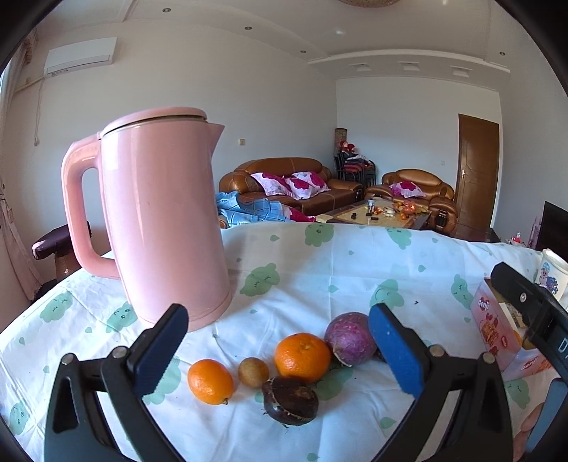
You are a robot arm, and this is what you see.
Is the surface at x=313, y=66 at less than 200 centimeters from the camera?
A) No
B) Yes
-> A
Is it the case that the surface at x=222, y=110 is closer to the camera than the tall pink kettle at x=160, y=220?
A) Yes
B) No
-> B
What distance separates the purple fruit at x=350, y=338 from the camera?
A) 15.9 centimeters
B) 23.1 centimeters
-> A
Checking: how far is the small brown fruit at x=253, y=371 from my camera right now?
A) 9.2 centimeters
B) 15.1 centimeters
-> B
How far back from the lens is the surface at x=223, y=404?
A) 28.7 centimeters
B) 19.6 centimeters
C) 13.4 centimeters
D) 9.1 centimeters
-> C
Give the depth of the surface at x=158, y=237 relative to the camera.
A) 48.0 centimeters
B) 29.2 centimeters
C) 17.8 centimeters
D) 10.8 centimeters
-> C
Find the real distance, not the image one, between the surface at x=223, y=404 and the surface at x=165, y=208.
A) 33.6 centimeters
B) 65.4 centimeters
C) 127.4 centimeters
D) 17.3 centimeters
-> D
Estimate depth: the surface at x=388, y=149.
A) 357.8 centimeters
B) 165.2 centimeters
-> A
